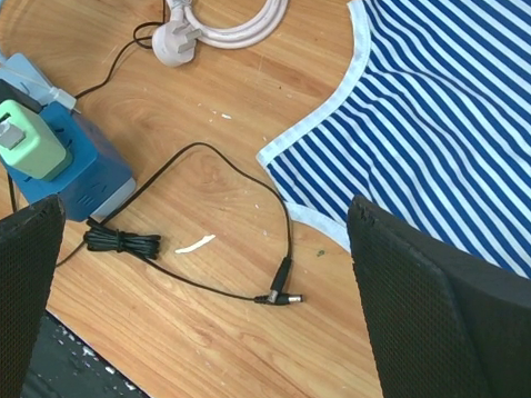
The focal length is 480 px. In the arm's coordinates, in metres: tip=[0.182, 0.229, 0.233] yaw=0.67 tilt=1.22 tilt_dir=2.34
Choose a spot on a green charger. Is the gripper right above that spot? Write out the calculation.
Green charger: at (39, 158)
Going straight down, the gripper lands at: (289, 267)
Gap right in the picture: about -0.135 m
Gap up in the picture: about 0.057 m
Picture right, in the arm's axes = (cos(yaw), sin(yaw)) = (cos(0.67), sin(0.67)) = (0.784, 0.621)
Picture up, in the arm's axes = (-sin(yaw), cos(yaw)) = (-0.621, 0.784)
Move = gap right * picture right + gap up * picture up = -0.135 * (0.784, 0.621) + 0.057 * (-0.621, 0.784) = (-0.141, -0.039) m
New position = tip + move = (0.182, 0.229) + (-0.141, -0.039) = (0.041, 0.190) m
Length of the move = sqrt((-0.141)^2 + (-0.039)^2) = 0.146 m
Lined up (within 0.02 m)? 0.146 >= 0.02, so no
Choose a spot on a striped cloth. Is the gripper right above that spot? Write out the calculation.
Striped cloth: at (507, 119)
Going straight down, the gripper lands at: (289, 267)
Gap right in the picture: about 0.155 m
Gap up in the picture: about 0.094 m
Picture right, in the arm's axes = (cos(yaw), sin(yaw)) = (cos(0.67), sin(0.67)) = (0.784, 0.621)
Picture up, in the arm's axes = (-sin(yaw), cos(yaw)) = (-0.621, 0.784)
Move = gap right * picture right + gap up * picture up = 0.155 * (0.784, 0.621) + 0.094 * (-0.621, 0.784) = (0.063, 0.170) m
New position = tip + move = (0.182, 0.229) + (0.063, 0.170) = (0.245, 0.399) m
Length of the move = sqrt(0.063^2 + 0.170^2) = 0.181 m
Lined up (within 0.02 m)? 0.181 >= 0.02, so no
